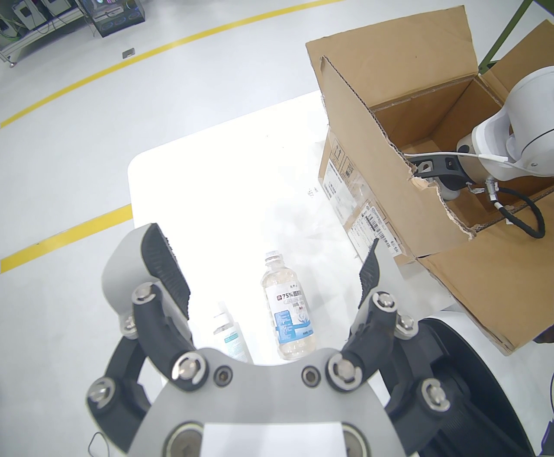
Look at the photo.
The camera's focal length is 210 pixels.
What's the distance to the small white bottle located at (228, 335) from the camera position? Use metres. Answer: 0.354 m or so.
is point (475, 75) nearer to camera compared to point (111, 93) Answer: yep
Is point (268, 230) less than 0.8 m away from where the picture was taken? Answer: yep
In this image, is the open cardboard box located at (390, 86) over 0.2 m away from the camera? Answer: yep
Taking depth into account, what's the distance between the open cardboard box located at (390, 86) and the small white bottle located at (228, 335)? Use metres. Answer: 0.492 m or so.
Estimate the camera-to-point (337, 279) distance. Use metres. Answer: Looks like 0.402 m.
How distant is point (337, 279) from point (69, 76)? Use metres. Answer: approx 2.997 m
